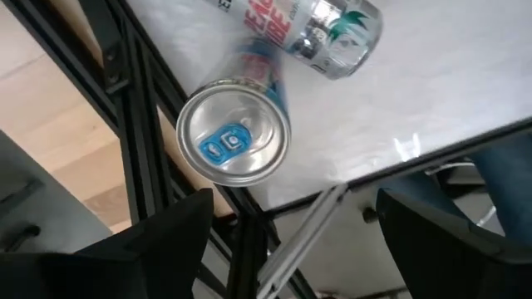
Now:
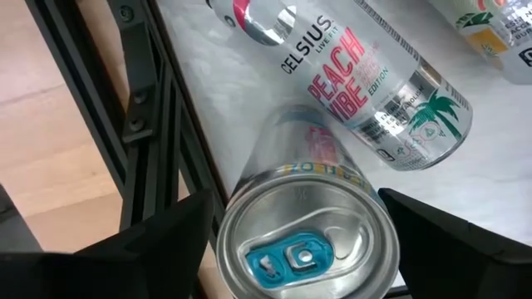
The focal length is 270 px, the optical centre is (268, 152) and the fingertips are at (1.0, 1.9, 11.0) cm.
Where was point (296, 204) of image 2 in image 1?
[222, 107]
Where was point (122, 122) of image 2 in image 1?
[103, 78]
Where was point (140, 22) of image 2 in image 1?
out of view
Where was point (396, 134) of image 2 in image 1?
[319, 50]
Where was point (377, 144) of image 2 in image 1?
[310, 61]
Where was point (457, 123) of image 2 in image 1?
[366, 32]
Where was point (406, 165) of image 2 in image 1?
[335, 74]
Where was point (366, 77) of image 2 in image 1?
[285, 5]
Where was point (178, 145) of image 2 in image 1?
[152, 89]
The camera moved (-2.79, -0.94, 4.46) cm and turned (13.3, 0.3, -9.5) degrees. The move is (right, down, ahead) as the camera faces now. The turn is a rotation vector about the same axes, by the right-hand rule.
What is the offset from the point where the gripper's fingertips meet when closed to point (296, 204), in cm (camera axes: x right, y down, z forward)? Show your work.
Match in image 1: (222, 107)
Lens distortion: small
Corrected for the turn = (222, 107) rotated by (-13.3, -0.3, 9.5) degrees = (224, 163)
Disparity in x = 224 - 296 = -72 px
Pixels from centre = 224 - 268 = -44 px
Depth = (focal length * move right - pixels from centre * move ahead) / disparity = (270 * (-2.79) - (-44) * 4.46) / (-72) = (-753.3 - (-196.24)) / (-72) = -557.06 / (-72) = 7.7 cm
Right of the camera = (x - centre x) * depth / focal length = (296 - 268) * 7.7 / 270 = 0.8 cm
Down from the camera = (y - centre y) * depth / focal length = (204 - 152) * 7.7 / 270 = 1.5 cm
From the fingertips = (right, down, depth) - fingertips = (0.8, 1.5, 7.7) - (1.0, 1.9, 11.0) = (-0.2, -0.4, -3.3) cm
Would closing now pinch that exact spot? maybe
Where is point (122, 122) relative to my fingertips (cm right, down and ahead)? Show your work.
Match in image 1: (103, 78)
Lens distortion: small
Corrected for the turn = (103, 78) rotated by (-13.3, -0.3, 9.5) degrees = (117, 117)
Disparity in x = 117 - 122 = -5 px, too small to triangulate
Estimated depth: about 20.0 cm
Right of the camera = (x - centre x) * depth / focal length = (122 - 268) * 20.0 / 270 = -10.8 cm
Down from the camera = (y - centre y) * depth / focal length = (122 - 152) * 20.0 / 270 = -2.2 cm
From the fingertips = (right, down, depth) - fingertips = (-10.8, -2.2, 20.0) - (1.0, 1.9, 11.0) = (-11.8, -4.1, 9.0) cm
Would closing now pinch that exact spot? no
